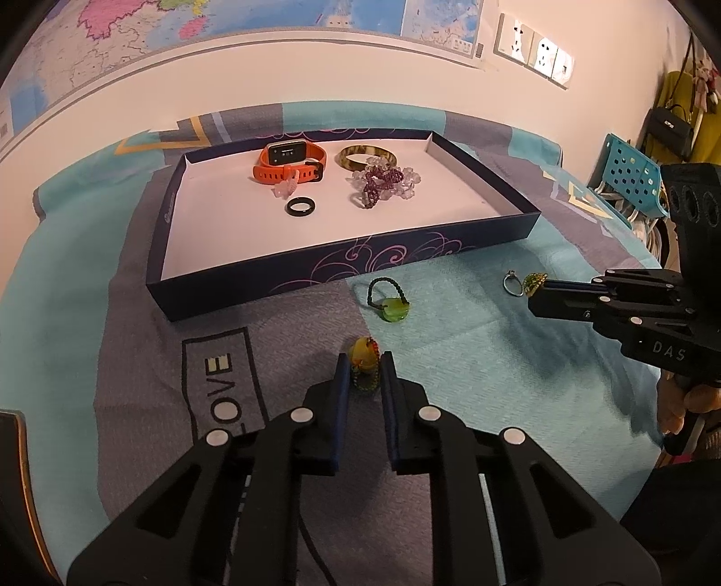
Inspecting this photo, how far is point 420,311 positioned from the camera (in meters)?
0.16

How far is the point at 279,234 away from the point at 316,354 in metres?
0.09

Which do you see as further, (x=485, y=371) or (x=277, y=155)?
(x=277, y=155)

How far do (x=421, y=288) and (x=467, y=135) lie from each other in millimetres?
381

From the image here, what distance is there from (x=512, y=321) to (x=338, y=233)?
13.4cm

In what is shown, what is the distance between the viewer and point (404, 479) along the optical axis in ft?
0.32

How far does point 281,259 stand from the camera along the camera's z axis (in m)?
0.13

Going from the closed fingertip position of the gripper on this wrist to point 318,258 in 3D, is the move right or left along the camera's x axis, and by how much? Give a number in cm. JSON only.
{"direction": "left", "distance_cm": 2.3}

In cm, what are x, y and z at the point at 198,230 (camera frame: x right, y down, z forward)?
(-12.3, -4.5, 17.8)

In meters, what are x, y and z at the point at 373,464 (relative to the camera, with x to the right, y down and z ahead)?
(0.005, 0.075, 0.103)

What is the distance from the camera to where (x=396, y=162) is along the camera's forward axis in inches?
11.21

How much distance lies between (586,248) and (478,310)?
0.692 feet

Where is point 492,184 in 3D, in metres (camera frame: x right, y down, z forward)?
(0.134, -0.109, 0.249)

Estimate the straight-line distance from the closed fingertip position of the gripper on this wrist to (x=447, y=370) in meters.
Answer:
0.05

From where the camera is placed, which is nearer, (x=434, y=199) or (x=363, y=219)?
(x=363, y=219)

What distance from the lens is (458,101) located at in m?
0.37

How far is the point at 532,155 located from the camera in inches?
18.39

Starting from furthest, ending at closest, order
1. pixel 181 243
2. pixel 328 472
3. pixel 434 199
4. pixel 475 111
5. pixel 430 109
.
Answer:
pixel 475 111, pixel 430 109, pixel 434 199, pixel 181 243, pixel 328 472

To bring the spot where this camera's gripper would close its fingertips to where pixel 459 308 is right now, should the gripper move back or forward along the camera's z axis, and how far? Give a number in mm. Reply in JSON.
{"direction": "forward", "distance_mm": 34}

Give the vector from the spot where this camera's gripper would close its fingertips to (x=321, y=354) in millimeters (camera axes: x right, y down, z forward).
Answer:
(-20, -3, 4)

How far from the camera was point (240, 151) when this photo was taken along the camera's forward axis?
23.7cm

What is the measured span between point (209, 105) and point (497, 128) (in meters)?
0.48

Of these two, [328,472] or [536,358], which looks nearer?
[328,472]

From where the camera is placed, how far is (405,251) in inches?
6.68

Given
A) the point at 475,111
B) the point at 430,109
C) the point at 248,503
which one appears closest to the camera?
the point at 248,503

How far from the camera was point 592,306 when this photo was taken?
4.52 inches

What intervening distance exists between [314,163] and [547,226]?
25.3 centimetres
